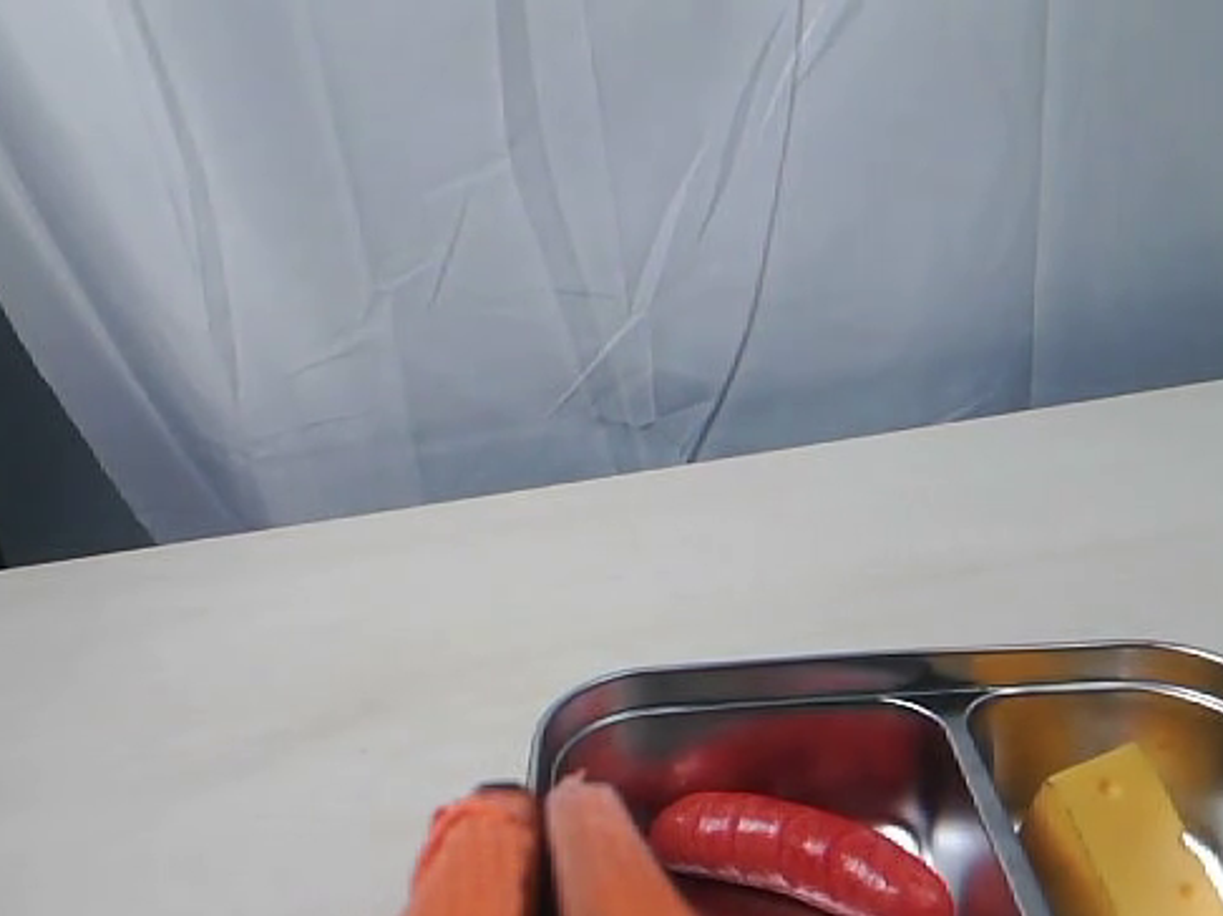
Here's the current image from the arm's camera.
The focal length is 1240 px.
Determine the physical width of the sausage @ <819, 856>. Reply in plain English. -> Around 2.8 cm, I'd say.
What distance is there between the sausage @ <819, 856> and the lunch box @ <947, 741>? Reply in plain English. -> The distance is about 5.4 cm.
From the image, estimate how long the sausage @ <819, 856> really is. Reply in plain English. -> Probably 9.3 cm.
